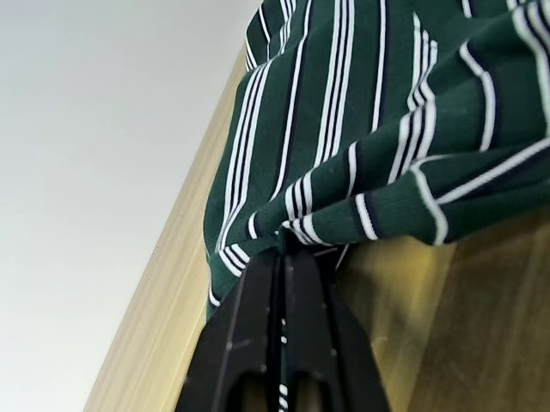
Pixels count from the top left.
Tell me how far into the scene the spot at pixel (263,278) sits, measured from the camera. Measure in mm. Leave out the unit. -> 71
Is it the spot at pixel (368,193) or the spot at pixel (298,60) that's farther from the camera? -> spot at pixel (298,60)
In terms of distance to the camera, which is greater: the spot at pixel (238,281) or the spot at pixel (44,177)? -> spot at pixel (44,177)
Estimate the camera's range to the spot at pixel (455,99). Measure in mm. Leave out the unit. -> 74
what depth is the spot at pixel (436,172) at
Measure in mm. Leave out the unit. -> 68
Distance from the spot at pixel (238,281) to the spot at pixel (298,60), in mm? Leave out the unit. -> 128
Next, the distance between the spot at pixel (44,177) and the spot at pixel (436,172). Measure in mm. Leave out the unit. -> 614
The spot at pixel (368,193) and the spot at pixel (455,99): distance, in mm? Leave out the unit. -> 35
